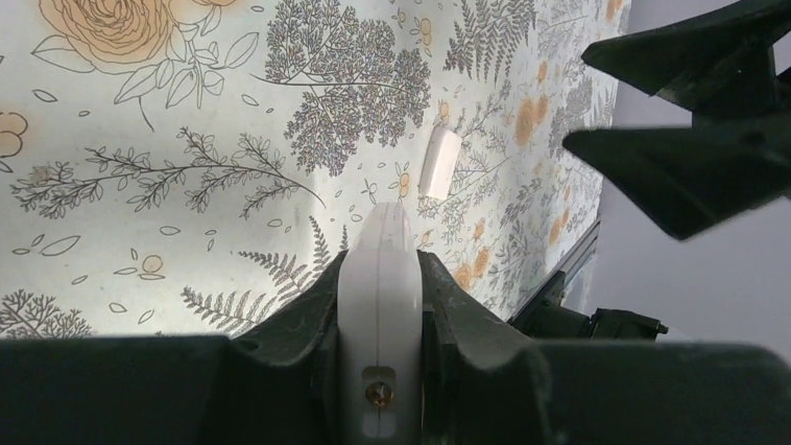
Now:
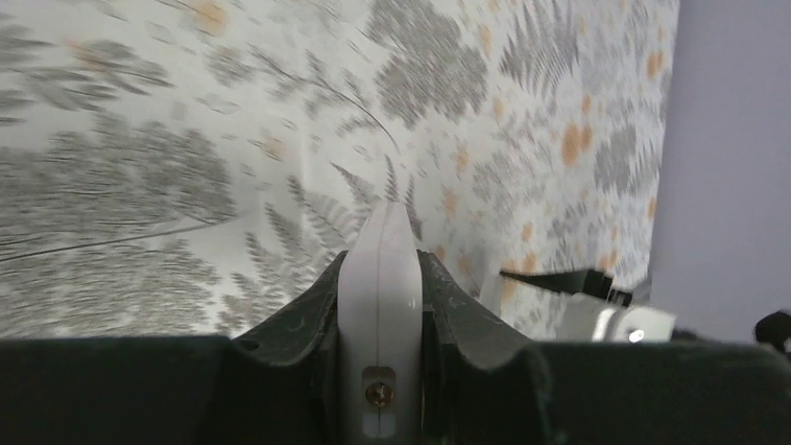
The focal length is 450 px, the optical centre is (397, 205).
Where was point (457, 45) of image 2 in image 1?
[391, 53]
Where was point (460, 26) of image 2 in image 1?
[394, 27]
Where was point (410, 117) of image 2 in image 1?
[337, 161]
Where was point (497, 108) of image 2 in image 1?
[443, 112]
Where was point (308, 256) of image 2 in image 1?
hidden
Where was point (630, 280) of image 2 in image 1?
[581, 230]
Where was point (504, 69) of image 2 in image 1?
[450, 64]
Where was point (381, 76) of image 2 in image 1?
[295, 126]
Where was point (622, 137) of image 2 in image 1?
[578, 93]
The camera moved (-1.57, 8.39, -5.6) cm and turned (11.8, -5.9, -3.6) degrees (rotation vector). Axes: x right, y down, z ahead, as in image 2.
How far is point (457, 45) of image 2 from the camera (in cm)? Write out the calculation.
In image 1: (391, 53)
Lens distortion: small
Without the rotation = (391, 53) rotated by (-11.8, 5.9, 3.6) degrees = (443, 152)
Parallax in y = 152 - 45 = 107 px
Pixels from centre = 152 - 205 = -53 px
Depth = (focal length * move down - pixels from centre * move ahead) / parallax = (450 * 8.39 - (-53) * (-5.6)) / 107 = (3775.5 - 296.8) / 107 = 3478.7 / 107 = 32.5 cm
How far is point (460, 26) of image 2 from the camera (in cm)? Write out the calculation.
In image 1: (394, 27)
Lens distortion: small
Without the rotation = (394, 27) rotated by (-11.8, 5.9, 3.6) degrees = (447, 128)
Parallax in y = 128 - 26 = 102 px
Pixels from centre = 128 - 205 = -77 px
Depth = (focal length * move down - pixels from centre * move ahead) / parallax = (450 * 8.39 - (-77) * (-5.6)) / 102 = (3775.5 - 431.2) / 102 = 3344.3 / 102 = 32.8 cm
